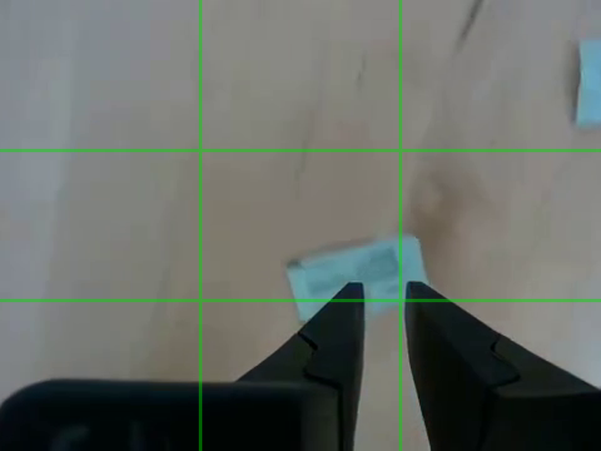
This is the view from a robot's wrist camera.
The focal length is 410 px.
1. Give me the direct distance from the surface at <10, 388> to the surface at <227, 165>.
About 13.4cm, straight-line.
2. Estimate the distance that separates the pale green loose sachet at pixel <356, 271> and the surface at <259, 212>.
I get 4.9cm.
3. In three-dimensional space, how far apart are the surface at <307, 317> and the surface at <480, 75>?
I'd say 12.7cm.
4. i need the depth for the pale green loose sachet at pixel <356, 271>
The pale green loose sachet at pixel <356, 271> sits about 17.7cm away.
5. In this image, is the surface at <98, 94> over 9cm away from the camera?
Yes.
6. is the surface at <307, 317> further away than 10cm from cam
Yes.
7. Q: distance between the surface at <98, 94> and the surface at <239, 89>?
It comes to 5.3cm.
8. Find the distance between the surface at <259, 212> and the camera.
Roughly 17.1cm from the viewpoint.
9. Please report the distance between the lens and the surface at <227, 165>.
Depth: 16.7cm.
